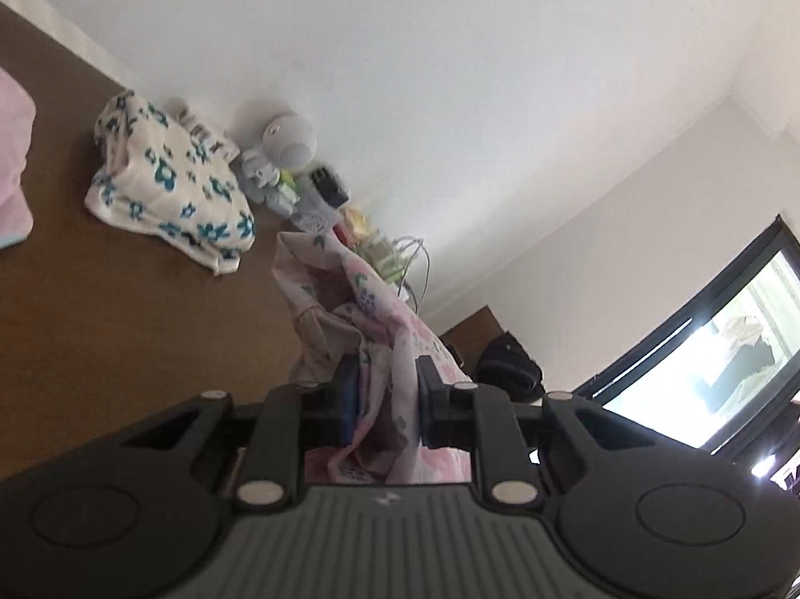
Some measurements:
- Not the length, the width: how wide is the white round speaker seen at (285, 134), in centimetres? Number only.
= 8.3
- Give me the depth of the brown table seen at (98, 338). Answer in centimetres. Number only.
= 22.1
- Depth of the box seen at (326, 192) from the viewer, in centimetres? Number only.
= 74.8
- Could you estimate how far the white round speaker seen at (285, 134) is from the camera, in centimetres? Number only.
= 59.1
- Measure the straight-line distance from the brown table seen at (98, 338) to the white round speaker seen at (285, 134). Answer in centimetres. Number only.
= 43.9
